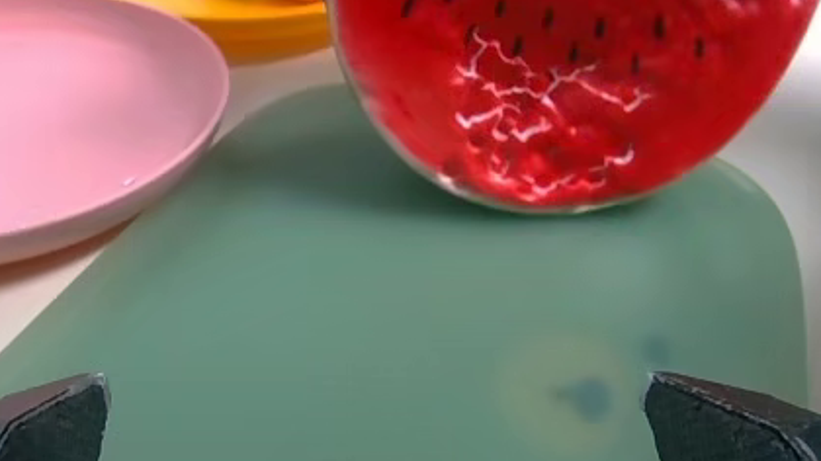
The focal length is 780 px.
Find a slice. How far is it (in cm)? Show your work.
Location: (544, 84)
Edge pixels: (342, 65), (771, 90)
Apparent size = sqrt((771 - 342)^2 + (90 - 65)^2) = 430 px
Real size ≈ 13.8 cm
Depth = focal length * real size / apparent size = 780 * 13.8 / 430 = 25.0 cm
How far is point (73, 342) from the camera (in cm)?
23.0
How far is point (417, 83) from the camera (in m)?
0.26
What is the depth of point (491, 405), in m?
0.21
